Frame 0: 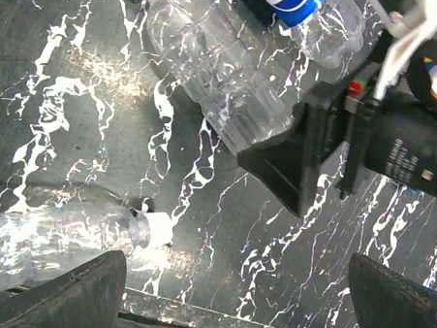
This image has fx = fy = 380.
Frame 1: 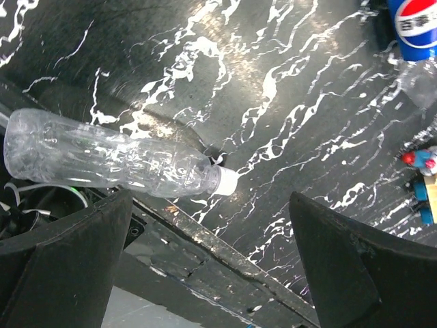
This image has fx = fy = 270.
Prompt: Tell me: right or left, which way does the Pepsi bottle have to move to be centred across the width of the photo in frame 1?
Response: left

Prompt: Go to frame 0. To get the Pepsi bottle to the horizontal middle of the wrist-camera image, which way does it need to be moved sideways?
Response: left

